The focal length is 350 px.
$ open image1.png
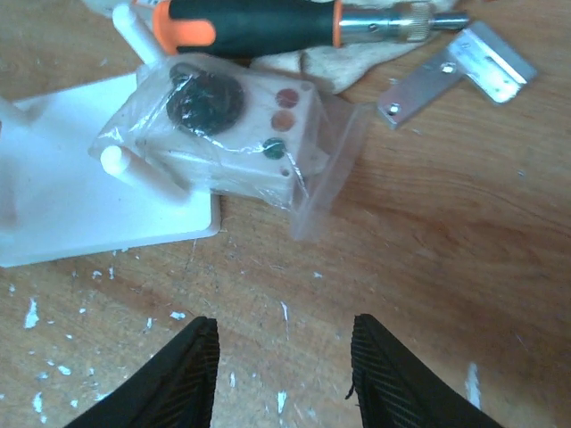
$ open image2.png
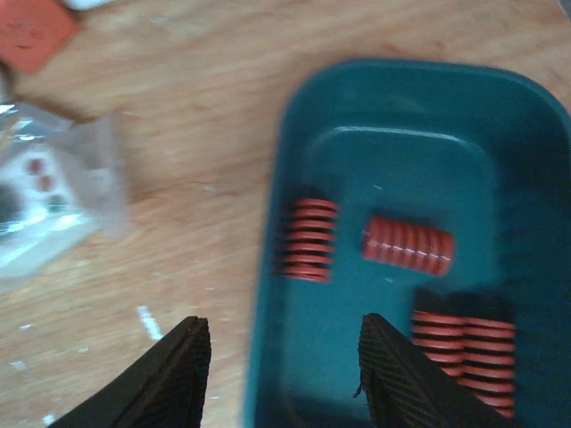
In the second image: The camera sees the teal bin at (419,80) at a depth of 207 millimeters.
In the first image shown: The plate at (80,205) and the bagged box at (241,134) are 121 millimeters apart.
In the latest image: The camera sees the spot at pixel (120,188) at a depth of 262 millimeters.
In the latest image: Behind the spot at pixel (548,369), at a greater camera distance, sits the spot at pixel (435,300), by 50 millimeters.
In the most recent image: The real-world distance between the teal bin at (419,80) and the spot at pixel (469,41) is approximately 109 millimeters.
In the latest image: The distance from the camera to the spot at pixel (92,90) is 280 millimeters.
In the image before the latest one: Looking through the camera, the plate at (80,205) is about 215 millimeters away.
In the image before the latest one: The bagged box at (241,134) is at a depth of 169 millimeters.
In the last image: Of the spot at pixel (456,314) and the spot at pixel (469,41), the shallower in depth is the spot at pixel (456,314).
